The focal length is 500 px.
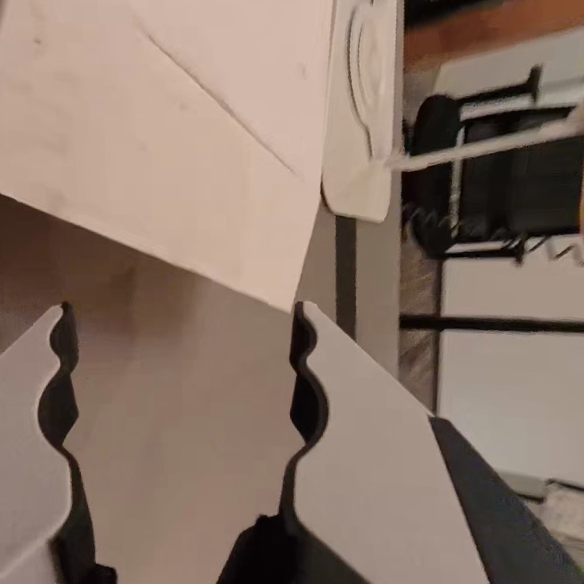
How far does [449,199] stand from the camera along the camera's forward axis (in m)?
2.014

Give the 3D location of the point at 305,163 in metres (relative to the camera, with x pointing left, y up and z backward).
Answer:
(-0.002, 0.050, -0.217)

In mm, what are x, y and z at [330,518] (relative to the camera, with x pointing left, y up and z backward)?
(-5, -34, -71)

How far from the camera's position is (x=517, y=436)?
4.502 meters

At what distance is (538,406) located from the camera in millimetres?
4395

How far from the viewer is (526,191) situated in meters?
2.107

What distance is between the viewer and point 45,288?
0.518 feet

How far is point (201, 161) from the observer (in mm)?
154

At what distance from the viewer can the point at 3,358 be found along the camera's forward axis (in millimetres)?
94

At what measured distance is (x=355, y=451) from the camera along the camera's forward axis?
0.085 meters

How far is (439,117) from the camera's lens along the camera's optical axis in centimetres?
189.5

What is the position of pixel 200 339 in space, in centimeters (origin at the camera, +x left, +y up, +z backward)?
(4.7, -2.5, -24.1)
